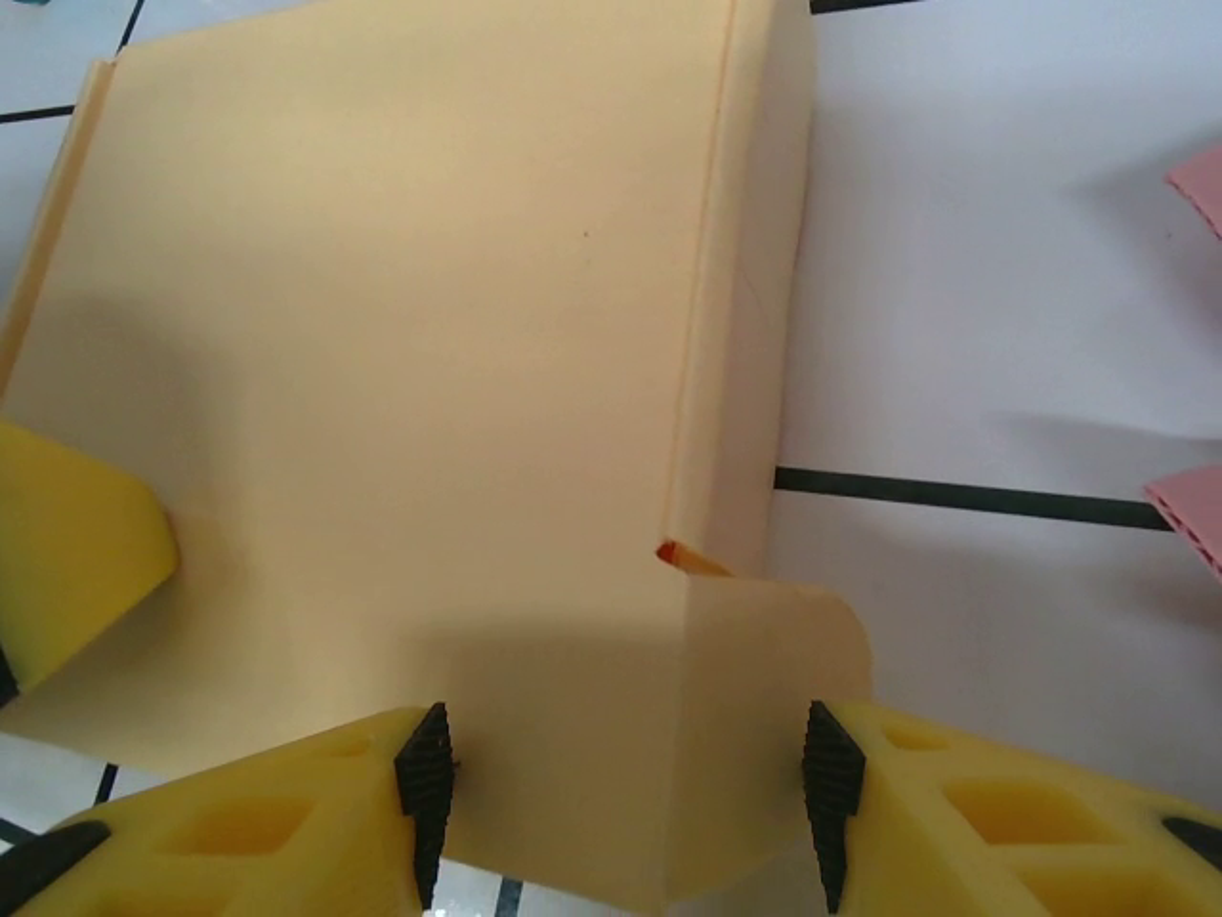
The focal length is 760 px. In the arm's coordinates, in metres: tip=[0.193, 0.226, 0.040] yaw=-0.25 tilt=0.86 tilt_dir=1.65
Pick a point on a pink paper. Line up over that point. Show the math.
Pink paper: pixel (1186, 497)
Spot straight below the gripper: (631, 744)
Offset right in the image ≈ 0.070 m
Offset up in the image ≈ 0.028 m
Image right, in the arm's axes = (cos(yaw), sin(yaw)) = (cos(-0.25), sin(-0.25)) = (0.969, -0.247)
Image up, in the arm's axes = (-sin(yaw), cos(yaw)) = (0.247, 0.969)
Move = offset right × image right + offset up × image up = 0.070 × (0.969, -0.247) + 0.028 × (0.247, 0.969) = (0.075, 0.010) m
Target = tip + move = (0.193, 0.226) + (0.075, 0.010) = (0.268, 0.236) m
Length of the move = √(0.075² + 0.010²) = 0.076 m
Lined up before moving (within 0.02 m)? 0.076 ≥ 0.02, so no
